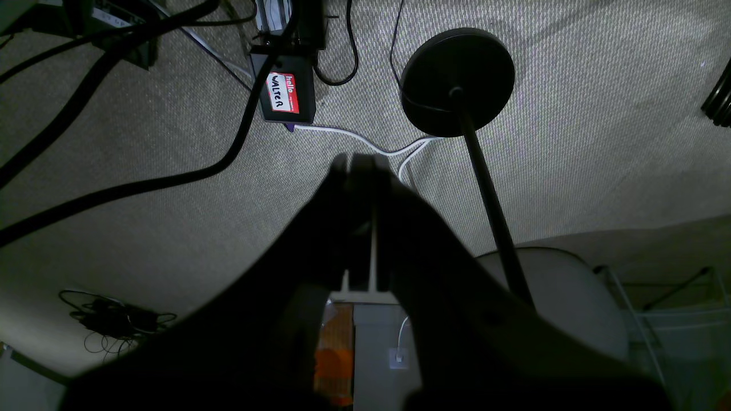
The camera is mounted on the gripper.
[request] Compute the depth of pixel column 462, row 29 in camera coordinates.
A: 40.8 cm
B: 85.3 cm
C: 59.0 cm
[reply] A
